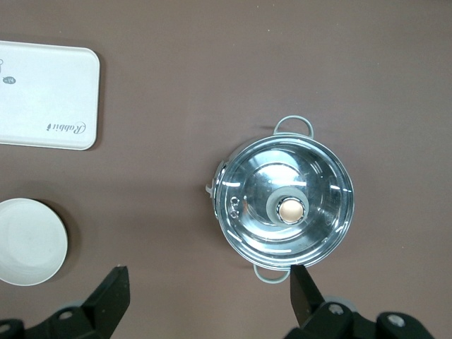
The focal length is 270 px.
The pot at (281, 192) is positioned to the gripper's right.
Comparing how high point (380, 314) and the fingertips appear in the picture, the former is lower.
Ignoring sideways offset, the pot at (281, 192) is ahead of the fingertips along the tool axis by 278 millimeters.
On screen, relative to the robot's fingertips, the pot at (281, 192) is higher.
